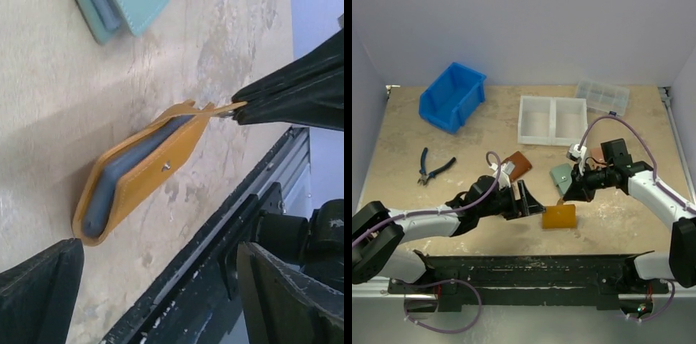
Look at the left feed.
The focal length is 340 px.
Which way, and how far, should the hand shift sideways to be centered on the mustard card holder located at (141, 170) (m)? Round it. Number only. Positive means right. -0.01
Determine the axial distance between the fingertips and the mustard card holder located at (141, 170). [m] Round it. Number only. 0.05
